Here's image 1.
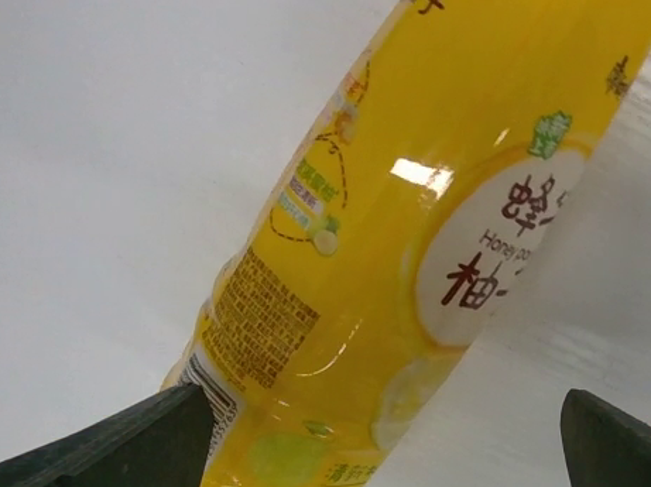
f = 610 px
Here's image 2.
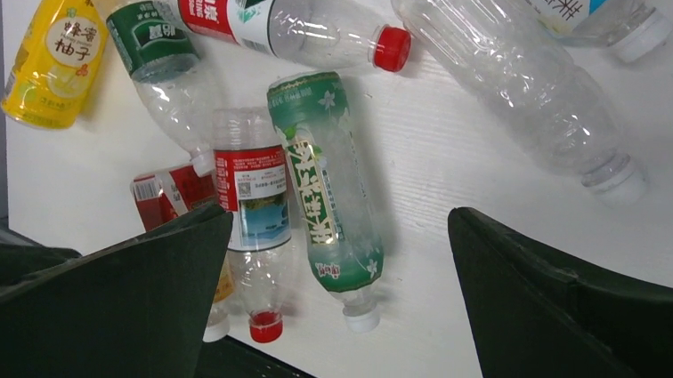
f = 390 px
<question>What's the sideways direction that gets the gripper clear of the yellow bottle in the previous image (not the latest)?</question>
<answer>Left.</answer>
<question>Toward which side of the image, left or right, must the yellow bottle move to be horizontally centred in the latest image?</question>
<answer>Right.</answer>
